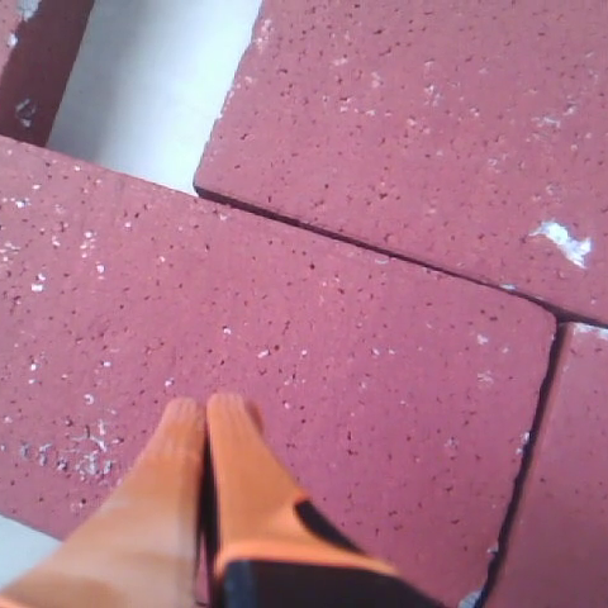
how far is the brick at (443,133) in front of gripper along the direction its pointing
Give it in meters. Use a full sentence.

Looking down the gripper's axis, the fingertips are behind the brick at (443,133) by 0.104 m.

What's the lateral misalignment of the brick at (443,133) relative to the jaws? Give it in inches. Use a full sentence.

To line the gripper up with the brick at (443,133), it needs to move 3.0 in right.

